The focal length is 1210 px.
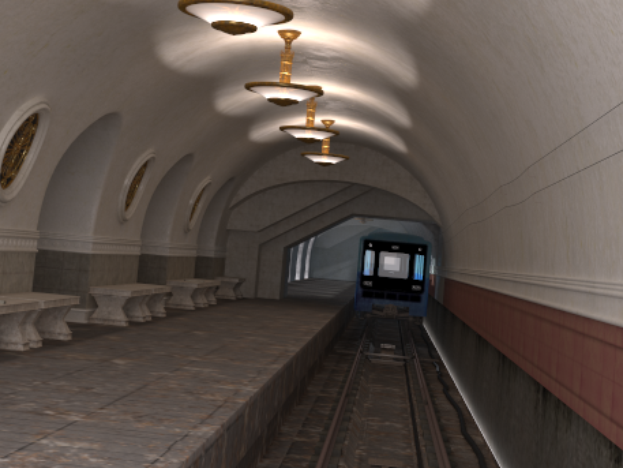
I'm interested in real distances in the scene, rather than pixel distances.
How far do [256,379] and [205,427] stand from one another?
3344 millimetres

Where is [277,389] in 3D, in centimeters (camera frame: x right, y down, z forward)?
(-36, 163, 1292)

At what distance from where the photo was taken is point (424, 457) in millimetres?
14525

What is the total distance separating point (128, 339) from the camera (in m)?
15.0

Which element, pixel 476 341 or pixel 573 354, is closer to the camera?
pixel 573 354

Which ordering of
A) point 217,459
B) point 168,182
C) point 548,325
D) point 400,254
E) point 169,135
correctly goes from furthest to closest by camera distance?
point 400,254 > point 168,182 > point 169,135 > point 548,325 > point 217,459

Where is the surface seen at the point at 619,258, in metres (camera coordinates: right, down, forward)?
(1.83, 0.14, 7.28)

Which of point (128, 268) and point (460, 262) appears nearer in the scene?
point (128, 268)

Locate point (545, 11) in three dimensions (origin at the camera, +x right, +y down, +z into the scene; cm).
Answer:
(145, -138, 744)

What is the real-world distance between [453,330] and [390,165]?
4904mm

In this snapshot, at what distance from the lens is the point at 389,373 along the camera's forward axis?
26.3m

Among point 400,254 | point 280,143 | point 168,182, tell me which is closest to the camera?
point 168,182

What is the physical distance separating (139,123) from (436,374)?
10988mm

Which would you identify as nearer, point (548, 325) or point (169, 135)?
point (548, 325)

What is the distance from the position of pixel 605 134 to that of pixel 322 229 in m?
25.7

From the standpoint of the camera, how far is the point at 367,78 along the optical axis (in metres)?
17.6

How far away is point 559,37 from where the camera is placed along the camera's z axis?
24.6 feet

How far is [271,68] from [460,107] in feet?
15.9

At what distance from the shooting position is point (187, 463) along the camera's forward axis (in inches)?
280

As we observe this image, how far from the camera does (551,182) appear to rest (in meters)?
9.87

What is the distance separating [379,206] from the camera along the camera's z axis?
31864 millimetres

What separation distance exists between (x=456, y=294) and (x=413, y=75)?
407 inches

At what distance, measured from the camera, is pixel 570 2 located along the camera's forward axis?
6769mm
